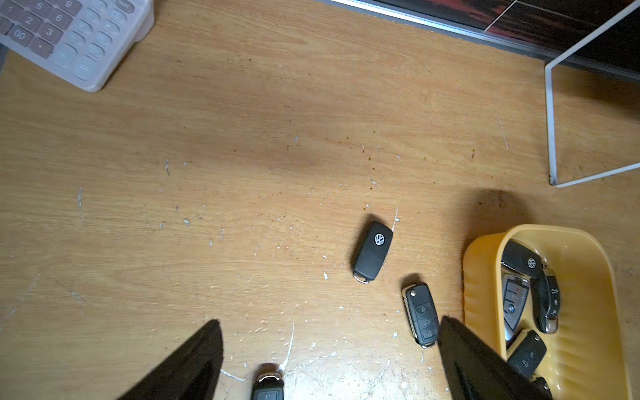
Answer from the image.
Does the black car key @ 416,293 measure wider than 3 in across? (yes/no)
No

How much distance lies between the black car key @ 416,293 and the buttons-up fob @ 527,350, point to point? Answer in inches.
Approx. 6.5 in

